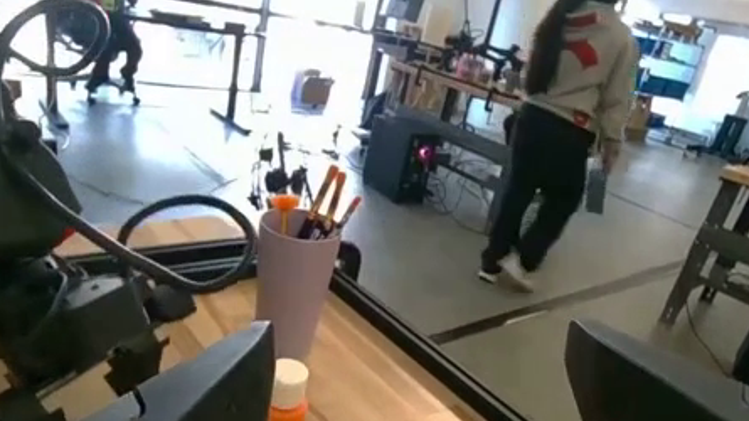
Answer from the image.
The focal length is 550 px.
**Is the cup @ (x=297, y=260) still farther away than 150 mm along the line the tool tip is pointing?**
yes

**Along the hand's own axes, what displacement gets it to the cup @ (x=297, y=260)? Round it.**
left: 9 cm / down: 12 cm / forward: 35 cm

